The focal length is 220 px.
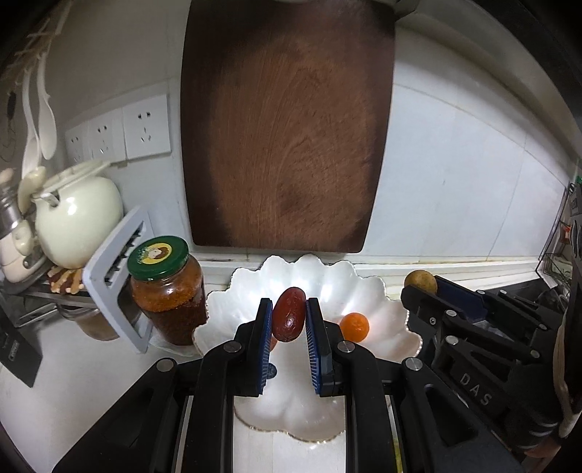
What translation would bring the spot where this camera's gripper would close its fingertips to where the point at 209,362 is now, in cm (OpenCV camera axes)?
(-2.7, 0.4, -6.5)

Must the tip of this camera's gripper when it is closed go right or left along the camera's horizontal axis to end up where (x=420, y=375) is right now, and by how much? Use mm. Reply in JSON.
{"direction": "right", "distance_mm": 43}

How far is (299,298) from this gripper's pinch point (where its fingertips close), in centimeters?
1.2

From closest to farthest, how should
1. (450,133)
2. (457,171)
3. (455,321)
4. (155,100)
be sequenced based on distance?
(455,321)
(155,100)
(450,133)
(457,171)

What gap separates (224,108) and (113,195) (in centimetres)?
20.0

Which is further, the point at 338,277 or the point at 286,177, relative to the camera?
the point at 338,277

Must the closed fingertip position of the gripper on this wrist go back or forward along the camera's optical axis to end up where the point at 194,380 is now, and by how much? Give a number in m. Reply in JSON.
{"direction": "back", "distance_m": 0.068}

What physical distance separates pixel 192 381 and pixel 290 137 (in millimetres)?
263

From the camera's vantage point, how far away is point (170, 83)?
0.22 metres

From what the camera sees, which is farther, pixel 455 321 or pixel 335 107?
pixel 335 107

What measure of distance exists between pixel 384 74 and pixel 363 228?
0.22 metres

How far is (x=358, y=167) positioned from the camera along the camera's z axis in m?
0.27

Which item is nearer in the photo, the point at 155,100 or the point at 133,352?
the point at 155,100

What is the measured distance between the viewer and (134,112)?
22.9 cm

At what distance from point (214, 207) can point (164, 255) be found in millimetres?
101

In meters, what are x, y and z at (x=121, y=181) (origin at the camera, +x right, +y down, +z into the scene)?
(-0.286, -0.113, 0.293)

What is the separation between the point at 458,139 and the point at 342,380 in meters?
0.40

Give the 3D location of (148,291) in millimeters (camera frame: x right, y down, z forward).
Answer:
(-161, 52, 220)

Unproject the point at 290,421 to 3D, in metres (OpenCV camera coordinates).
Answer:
(0.002, 0.188, 0.188)

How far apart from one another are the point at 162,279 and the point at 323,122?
263 millimetres

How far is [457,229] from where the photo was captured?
1.195 feet

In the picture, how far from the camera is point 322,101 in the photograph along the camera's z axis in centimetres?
22.5

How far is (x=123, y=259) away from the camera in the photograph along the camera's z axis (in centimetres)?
24.2

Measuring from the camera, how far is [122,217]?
0.895ft

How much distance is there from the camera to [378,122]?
0.772 ft

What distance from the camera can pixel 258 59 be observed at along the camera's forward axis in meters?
0.19

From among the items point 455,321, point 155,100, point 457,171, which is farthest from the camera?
point 457,171
